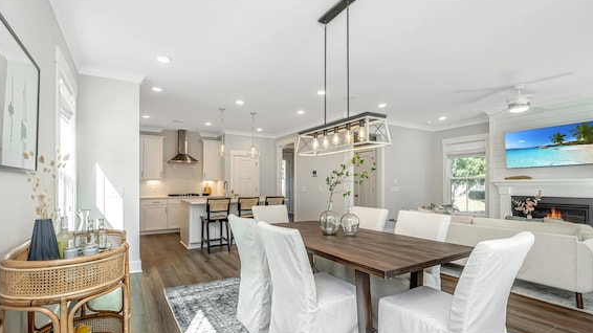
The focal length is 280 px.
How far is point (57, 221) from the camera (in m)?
1.641
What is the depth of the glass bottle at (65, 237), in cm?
152.8
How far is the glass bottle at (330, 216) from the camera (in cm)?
250.2
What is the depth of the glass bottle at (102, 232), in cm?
168.5
